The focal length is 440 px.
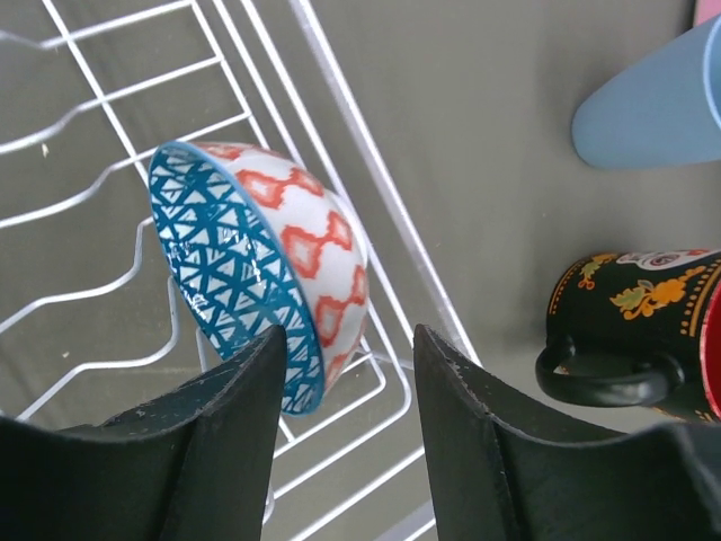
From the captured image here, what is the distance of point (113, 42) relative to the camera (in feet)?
0.764

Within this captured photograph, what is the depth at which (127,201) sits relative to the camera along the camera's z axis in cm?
23.6

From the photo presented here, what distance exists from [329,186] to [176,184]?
0.107 metres

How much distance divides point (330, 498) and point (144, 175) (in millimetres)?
220

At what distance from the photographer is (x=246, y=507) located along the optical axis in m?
0.093

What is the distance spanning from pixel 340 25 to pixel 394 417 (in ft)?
0.816

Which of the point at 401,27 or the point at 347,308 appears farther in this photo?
the point at 401,27

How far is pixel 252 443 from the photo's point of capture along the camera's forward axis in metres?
0.099

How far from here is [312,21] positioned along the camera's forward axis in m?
0.264

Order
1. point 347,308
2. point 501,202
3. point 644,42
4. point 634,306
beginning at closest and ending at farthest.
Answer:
point 347,308 → point 634,306 → point 501,202 → point 644,42

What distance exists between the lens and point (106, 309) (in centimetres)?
23.4

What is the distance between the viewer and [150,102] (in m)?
0.239

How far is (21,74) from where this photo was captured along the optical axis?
0.725 ft

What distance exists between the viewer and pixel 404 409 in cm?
28.8

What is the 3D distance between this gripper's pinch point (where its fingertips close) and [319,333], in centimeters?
1.4

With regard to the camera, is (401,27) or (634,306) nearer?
(634,306)

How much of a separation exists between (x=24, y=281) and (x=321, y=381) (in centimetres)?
17.8

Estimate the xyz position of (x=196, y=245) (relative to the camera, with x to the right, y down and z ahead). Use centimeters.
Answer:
(-7.3, -1.3, 19.6)

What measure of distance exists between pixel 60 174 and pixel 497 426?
24.9 cm

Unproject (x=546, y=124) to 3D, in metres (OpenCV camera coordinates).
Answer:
(0.135, -0.108, 0.316)

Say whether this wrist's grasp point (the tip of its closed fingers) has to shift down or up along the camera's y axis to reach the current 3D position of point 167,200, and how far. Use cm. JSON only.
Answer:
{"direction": "up", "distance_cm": 5.2}

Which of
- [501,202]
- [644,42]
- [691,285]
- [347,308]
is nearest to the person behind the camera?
[347,308]

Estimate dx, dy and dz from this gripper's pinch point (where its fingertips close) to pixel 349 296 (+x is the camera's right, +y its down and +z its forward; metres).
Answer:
(0.000, -0.012, 0.001)

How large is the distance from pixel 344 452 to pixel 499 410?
0.216 meters

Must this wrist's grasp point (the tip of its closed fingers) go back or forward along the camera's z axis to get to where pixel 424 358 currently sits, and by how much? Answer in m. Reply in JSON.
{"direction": "back", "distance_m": 0.024}

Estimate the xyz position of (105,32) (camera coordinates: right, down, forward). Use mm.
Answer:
(-135, -129, 232)
